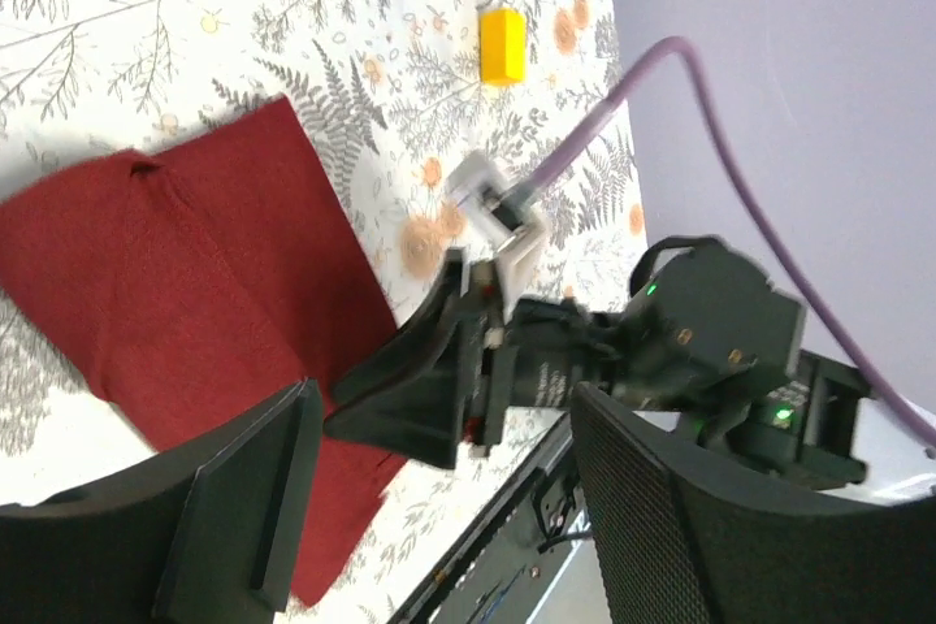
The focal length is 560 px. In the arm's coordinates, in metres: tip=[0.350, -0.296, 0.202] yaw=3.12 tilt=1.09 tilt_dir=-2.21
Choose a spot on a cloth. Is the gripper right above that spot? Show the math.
Cloth: at (185, 289)
Spot straight below the gripper: (164, 339)
Gap right in the image ≈ 0.009 m
Gap up in the image ≈ 0.024 m
Image right, in the arm's axes = (cos(yaw), sin(yaw)) = (cos(3.12), sin(3.12)) = (-1.000, 0.022)
Image up, in the arm's axes = (-sin(yaw), cos(yaw)) = (-0.022, -1.000)
Move = gap right × image right + gap up × image up = 0.009 × (-1.000, 0.022) + 0.024 × (-0.022, -1.000) = (-0.010, -0.024) m
Goal = tip + move = (0.350, -0.296) + (-0.010, -0.024) = (0.340, -0.320) m
Distance to move = √((-0.010)² + (-0.024)²) = 0.026 m
Lined up (within 0.02 m)? 0.026 ≥ 0.02, so no
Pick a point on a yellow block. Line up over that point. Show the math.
Yellow block: at (502, 29)
Spot straight below the gripper: (164, 339)
Gap right in the image ≈ 0.244 m
Gap up in the image ≈ 0.221 m
Image right, in the arm's axes = (cos(yaw), sin(yaw)) = (cos(3.12), sin(3.12)) = (-1.000, 0.022)
Image up, in the arm's axes = (-sin(yaw), cos(yaw)) = (-0.022, -1.000)
Move = gap right × image right + gap up × image up = 0.244 × (-1.000, 0.022) + 0.221 × (-0.022, -1.000) = (-0.249, -0.216) m
Goal = tip + move = (0.350, -0.296) + (-0.249, -0.216) = (0.101, -0.512) m
Distance to move = √((-0.249)² + (-0.216)²) = 0.330 m
Lined up before moving (within 0.02 m)? 0.330 ≥ 0.02, so no
